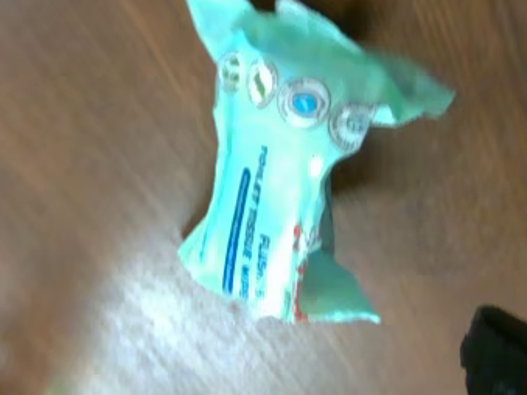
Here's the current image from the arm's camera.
1. The mint green packet at column 305, row 89 — how far ahead of the fingertips along the approach axis? Reply in plain English.
Looks like 5.8 cm.
2. Sideways and up-down adjustment to point the claw at the mint green packet at column 305, row 89? Reply in plain English.
Move 2.4 cm to the right and 3.0 cm up to align with the mint green packet at column 305, row 89.
